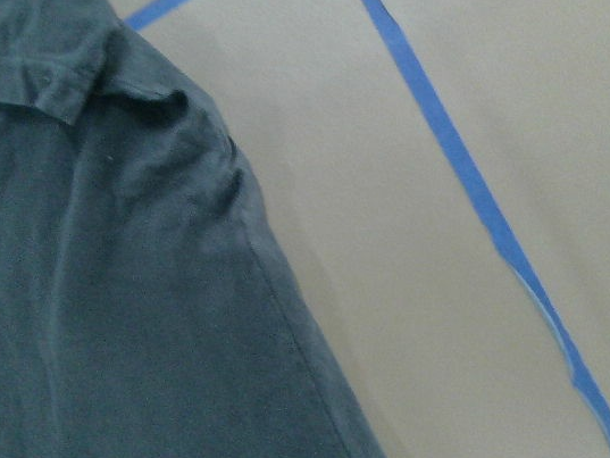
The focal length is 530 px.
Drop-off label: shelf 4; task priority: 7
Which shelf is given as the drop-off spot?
Shelf 4
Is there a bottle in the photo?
No, there is no bottle in view.
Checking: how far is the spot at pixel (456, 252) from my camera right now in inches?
The camera is 9.5 in from the spot at pixel (456, 252).
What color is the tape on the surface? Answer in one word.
Blue
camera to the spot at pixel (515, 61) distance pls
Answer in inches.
9.4 in from the camera.
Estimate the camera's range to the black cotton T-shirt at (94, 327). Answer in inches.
Around 10.0 in.
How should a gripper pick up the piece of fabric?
Pinch a fold and lift gently.
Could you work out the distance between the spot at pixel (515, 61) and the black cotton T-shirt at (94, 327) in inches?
About 9.2 in, straight-line.
